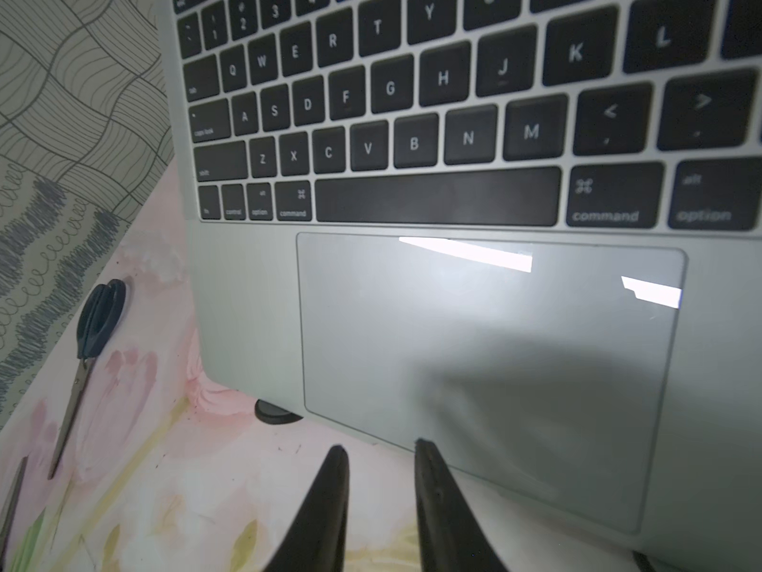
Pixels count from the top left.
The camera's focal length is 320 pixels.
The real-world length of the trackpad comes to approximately 14 centimeters.
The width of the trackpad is 9 centimeters.
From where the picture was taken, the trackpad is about 12 centimeters away.
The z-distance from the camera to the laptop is 10 centimeters.
